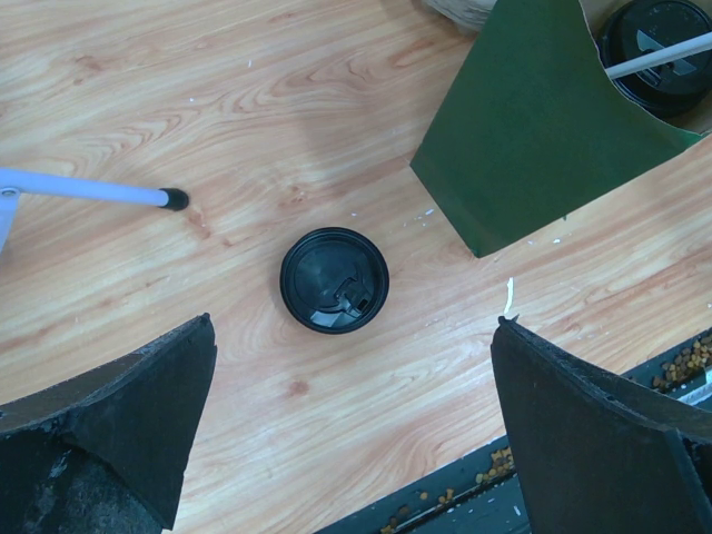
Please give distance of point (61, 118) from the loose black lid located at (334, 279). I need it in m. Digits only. 0.286
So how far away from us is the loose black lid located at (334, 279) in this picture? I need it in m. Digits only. 0.416
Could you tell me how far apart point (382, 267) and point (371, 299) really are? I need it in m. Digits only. 0.030
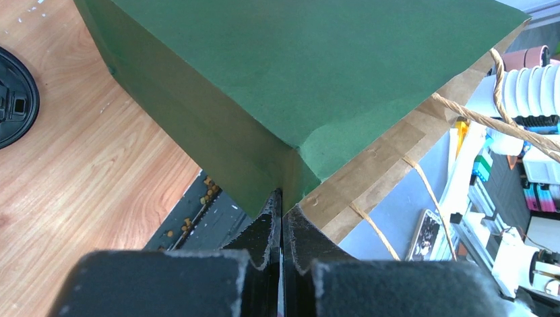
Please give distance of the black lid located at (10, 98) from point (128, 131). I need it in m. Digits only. 0.091
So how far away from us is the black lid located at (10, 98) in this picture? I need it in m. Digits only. 0.242
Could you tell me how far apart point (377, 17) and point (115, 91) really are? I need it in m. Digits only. 0.260
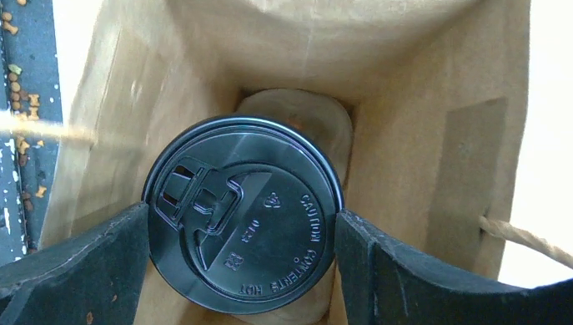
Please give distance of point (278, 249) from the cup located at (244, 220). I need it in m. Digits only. 0.017
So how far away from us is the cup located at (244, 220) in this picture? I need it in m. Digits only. 0.141
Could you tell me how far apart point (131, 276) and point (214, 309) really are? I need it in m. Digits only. 0.041
